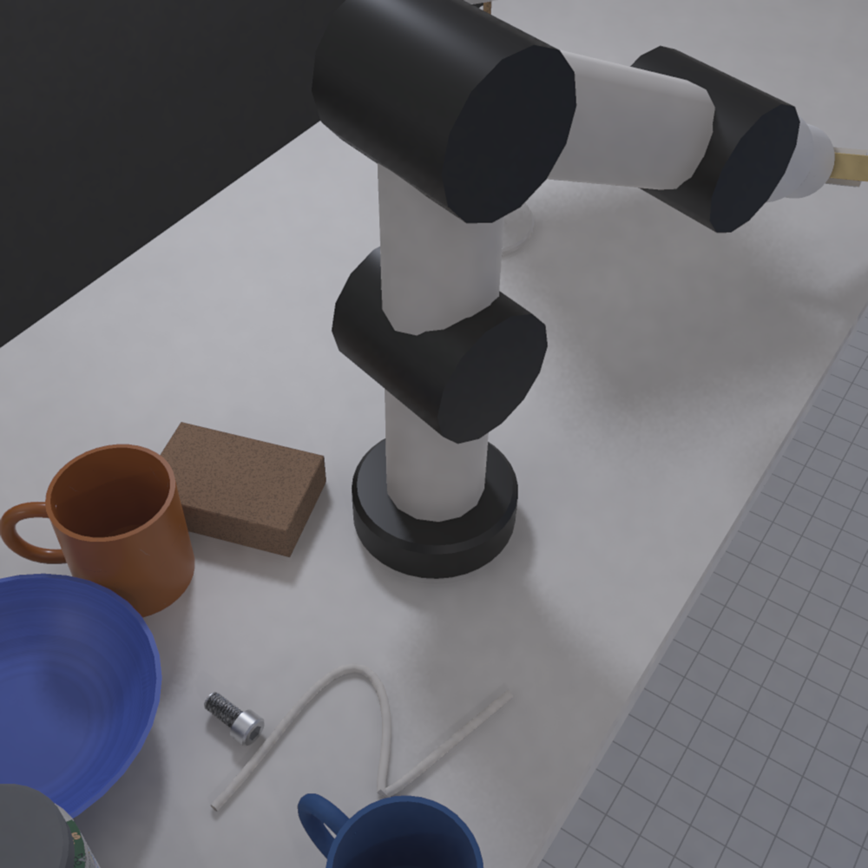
Q1. What's the distance from my viewpoint to the surface at x=370, y=817?
Options: 24 centimeters | 52 centimeters | 114 centimeters
A1. 52 centimeters

Q2. What's the camera depth reading for the box at pixel x=244, y=487?
Options: 138 centimeters | 72 centimeters
A2. 72 centimeters

Q3. Compared with the surface at x=182, y=462, is the surface at x=246, y=713 farther from the camera?
Options: Yes | No
A3. No

Q4. How far away does the bolt at pixel x=235, y=719 sit from the point where this was shot?
Options: 135 centimeters | 62 centimeters | 294 centimeters
A4. 62 centimeters

Q5. Quick one: depth of the mug at pixel x=390, y=834?
Options: 54 centimeters | 29 centimeters
A5. 54 centimeters

